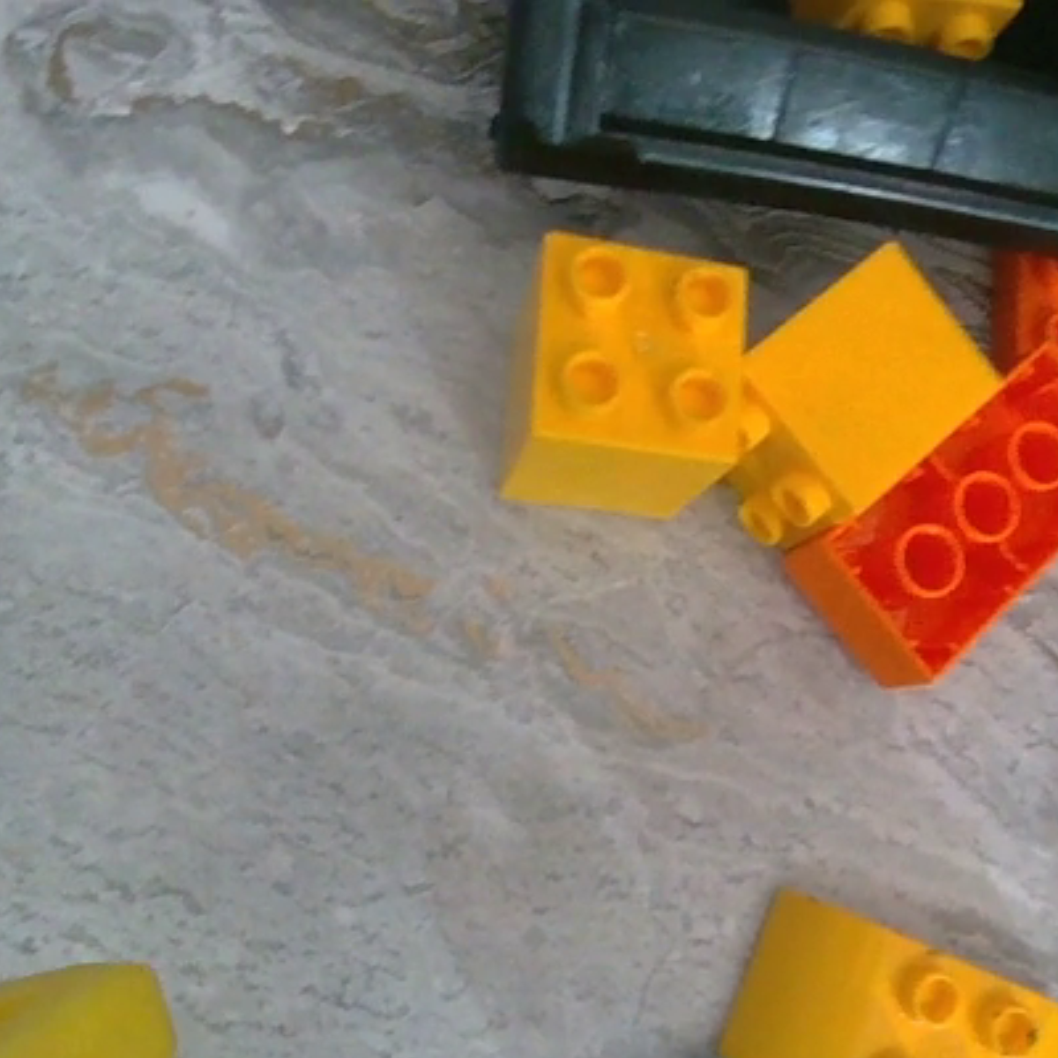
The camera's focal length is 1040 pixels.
**Question:** In image coordinates where y increases downward, which object has the smaller y value: the yellow brick @ (866, 1027) or the yellow cube @ (874, 374)?
**Answer:** The yellow cube.

**Question:** If the robot shifts sideways to the camera's right, does it go away from or toward the yellow brick @ (866, 1027)?
**Answer:** Toward.

